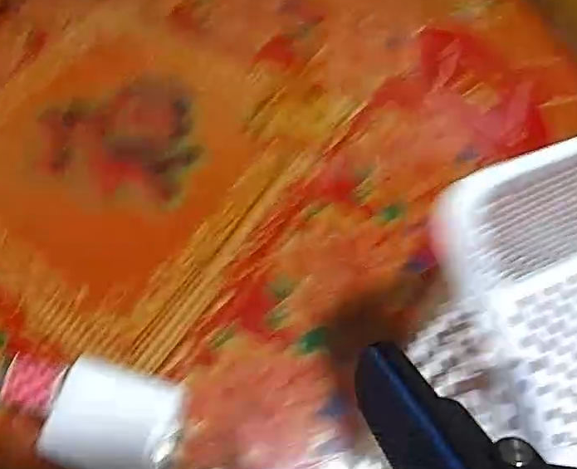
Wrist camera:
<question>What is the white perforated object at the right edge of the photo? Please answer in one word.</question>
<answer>Basket</answer>
<question>When you look at this photo, can you tell me which of the two, the spot at pixel (x=4, y=274) or the spot at pixel (x=236, y=70), is positioned farther away from the camera that took it?</question>
<answer>spot at pixel (x=236, y=70)</answer>
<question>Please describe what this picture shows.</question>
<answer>The blurry picture shows an orange patterned cloth with a white perforated container at the right, a white object at the lower left, and a dark object with a blue stripe at the bottom.</answer>
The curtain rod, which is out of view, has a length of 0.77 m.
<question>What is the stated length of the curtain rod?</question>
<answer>0.77 m</answer>
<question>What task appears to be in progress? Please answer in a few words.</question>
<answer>Unclear; possibly handling household items</answer>
<question>Give me the range from the camera to the spot near (x=110, y=427). (Unit: centimeters)</question>
<answer>21.3</answer>
<question>Find the real distance, not the image one, between the spot near (x=110, y=427) and the spot at pixel (x=152, y=344). (Unit: centimeters)</question>
<answer>6.8</answer>
